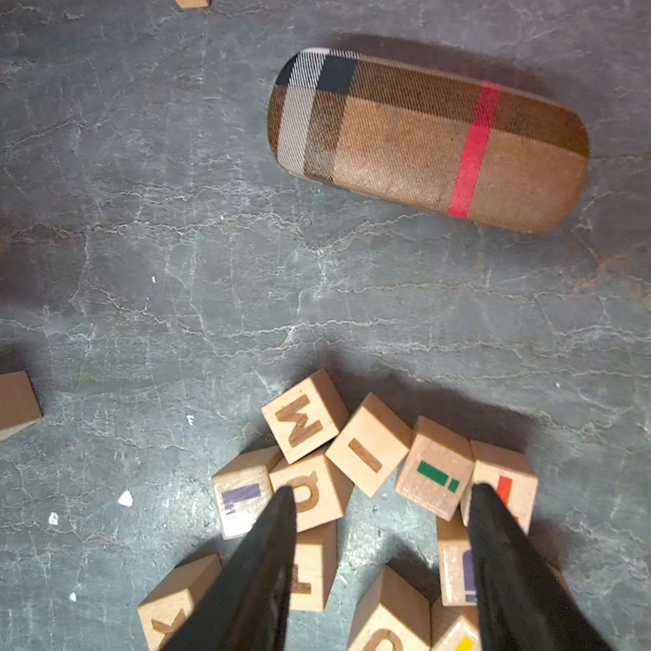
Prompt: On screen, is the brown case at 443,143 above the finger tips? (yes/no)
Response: Yes.

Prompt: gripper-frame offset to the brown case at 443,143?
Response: Right: 29 millimeters, up: 59 millimeters, forward: 135 millimeters.

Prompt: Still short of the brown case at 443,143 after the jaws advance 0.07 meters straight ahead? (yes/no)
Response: Yes.

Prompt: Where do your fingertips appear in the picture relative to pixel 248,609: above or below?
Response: Above.

